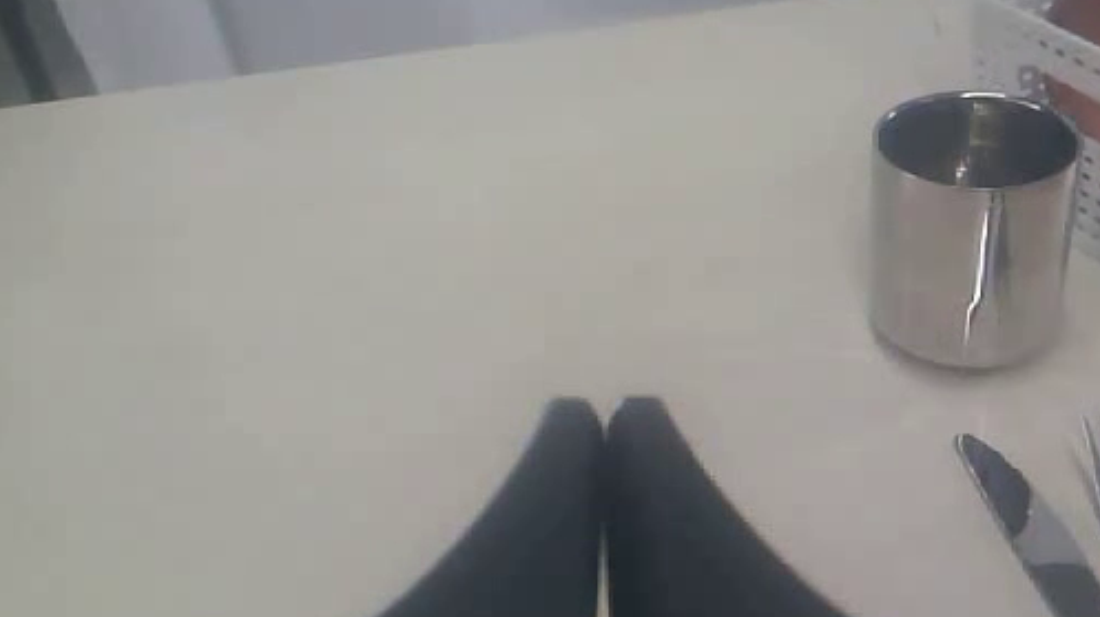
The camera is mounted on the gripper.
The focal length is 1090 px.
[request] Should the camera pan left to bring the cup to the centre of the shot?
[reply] No.
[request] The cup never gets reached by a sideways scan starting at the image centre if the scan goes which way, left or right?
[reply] Left.
